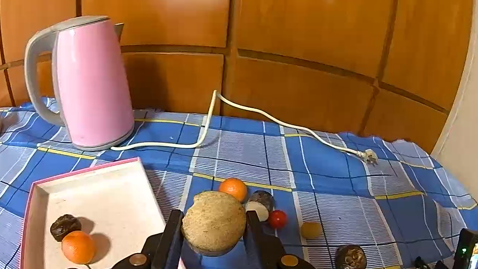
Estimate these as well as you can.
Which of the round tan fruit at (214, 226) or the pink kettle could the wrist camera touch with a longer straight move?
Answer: the pink kettle
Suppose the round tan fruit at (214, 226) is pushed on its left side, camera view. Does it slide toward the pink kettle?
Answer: no
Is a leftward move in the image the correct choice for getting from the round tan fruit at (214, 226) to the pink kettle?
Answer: yes
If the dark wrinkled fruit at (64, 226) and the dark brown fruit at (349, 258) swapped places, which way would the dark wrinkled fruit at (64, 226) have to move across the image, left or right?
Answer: right
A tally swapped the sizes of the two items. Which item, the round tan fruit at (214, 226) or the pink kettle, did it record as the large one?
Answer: the round tan fruit
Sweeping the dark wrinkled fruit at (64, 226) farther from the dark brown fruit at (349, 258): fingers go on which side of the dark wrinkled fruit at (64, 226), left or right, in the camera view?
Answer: right
